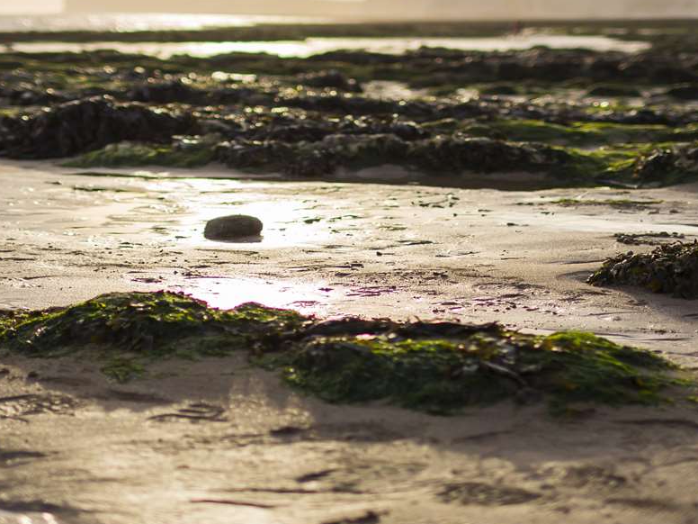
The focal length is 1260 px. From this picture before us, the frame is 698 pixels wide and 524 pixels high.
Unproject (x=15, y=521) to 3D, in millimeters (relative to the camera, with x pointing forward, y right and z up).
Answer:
(2576, -678, -527)

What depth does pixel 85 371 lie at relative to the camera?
3626 mm

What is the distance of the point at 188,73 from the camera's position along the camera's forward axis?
2387 cm

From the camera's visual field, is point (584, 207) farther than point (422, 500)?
Yes

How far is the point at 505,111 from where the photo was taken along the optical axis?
550 inches

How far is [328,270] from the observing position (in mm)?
5288

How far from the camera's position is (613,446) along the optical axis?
9.84 feet

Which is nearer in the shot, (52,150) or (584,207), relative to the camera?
(584,207)

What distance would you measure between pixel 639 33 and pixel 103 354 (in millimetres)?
55382

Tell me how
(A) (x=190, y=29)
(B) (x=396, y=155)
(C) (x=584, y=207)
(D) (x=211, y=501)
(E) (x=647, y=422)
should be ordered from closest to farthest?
(D) (x=211, y=501) < (E) (x=647, y=422) < (C) (x=584, y=207) < (B) (x=396, y=155) < (A) (x=190, y=29)

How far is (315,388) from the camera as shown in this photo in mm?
3397

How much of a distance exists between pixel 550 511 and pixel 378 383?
86 cm

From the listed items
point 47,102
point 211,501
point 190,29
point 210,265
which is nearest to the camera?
point 211,501

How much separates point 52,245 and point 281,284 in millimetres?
1550

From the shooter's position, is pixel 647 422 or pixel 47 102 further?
pixel 47 102

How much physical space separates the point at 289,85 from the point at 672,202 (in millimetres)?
12142

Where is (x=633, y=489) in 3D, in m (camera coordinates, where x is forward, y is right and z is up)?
(2.73, 0.61, -0.48)

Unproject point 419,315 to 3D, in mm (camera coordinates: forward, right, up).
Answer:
(4379, 243, -184)

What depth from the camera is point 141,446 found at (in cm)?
302

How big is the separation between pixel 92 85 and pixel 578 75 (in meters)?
8.97

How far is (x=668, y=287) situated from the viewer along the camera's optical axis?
468 cm

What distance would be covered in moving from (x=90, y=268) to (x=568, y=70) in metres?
18.8

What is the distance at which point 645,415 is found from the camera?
3193 mm
